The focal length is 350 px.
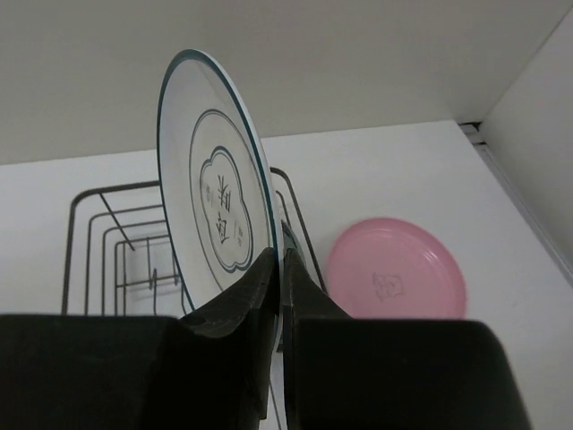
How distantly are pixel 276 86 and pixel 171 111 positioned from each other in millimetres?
346

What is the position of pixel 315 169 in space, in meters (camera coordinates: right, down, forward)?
(0.036, -0.072, 0.599)

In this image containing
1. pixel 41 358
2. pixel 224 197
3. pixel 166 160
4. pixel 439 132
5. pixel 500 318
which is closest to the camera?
pixel 41 358

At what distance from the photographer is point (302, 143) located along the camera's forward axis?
629 mm

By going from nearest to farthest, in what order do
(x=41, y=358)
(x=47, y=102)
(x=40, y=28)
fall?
(x=41, y=358) → (x=40, y=28) → (x=47, y=102)

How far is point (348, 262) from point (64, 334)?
1.592 feet

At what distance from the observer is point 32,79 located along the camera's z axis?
43.0 centimetres

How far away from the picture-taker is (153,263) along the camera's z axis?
47.1 centimetres

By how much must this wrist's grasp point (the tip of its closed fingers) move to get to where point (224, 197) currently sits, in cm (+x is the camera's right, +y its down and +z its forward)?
(-3.3, -2.7, 4.5)

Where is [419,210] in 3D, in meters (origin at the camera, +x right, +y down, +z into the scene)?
(0.207, -0.004, 0.582)

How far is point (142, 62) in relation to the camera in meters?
0.45

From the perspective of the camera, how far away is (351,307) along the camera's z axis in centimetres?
46.8

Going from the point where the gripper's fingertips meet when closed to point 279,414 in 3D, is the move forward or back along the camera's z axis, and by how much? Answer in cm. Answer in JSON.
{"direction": "back", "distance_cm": 7.6}

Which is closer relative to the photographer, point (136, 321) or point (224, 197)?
point (136, 321)

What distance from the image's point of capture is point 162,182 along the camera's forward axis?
259 millimetres

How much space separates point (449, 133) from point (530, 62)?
17.9 cm

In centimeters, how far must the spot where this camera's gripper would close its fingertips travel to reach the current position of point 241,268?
5.1

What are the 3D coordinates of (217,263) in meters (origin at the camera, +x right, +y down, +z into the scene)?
(-0.050, 0.033, 0.225)

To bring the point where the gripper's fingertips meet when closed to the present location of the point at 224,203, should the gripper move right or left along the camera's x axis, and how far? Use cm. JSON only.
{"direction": "left", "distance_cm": 3.3}

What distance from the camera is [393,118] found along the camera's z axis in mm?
671

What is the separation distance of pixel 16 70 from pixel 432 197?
616 millimetres

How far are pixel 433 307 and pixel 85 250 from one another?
18.94 inches

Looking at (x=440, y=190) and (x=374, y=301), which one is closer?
(x=374, y=301)

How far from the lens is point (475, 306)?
1.636 feet

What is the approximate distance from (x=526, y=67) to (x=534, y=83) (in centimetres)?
3.5

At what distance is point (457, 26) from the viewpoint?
20.90 inches

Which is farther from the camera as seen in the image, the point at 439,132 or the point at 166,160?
the point at 439,132
